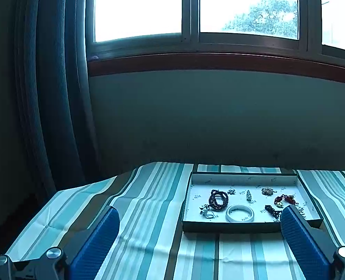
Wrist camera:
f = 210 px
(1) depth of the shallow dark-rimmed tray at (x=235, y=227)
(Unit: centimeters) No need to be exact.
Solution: 40
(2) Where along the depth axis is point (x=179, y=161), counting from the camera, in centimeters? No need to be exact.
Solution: 101
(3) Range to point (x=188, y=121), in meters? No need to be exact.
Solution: 0.93
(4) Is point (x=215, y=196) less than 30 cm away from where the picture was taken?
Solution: No
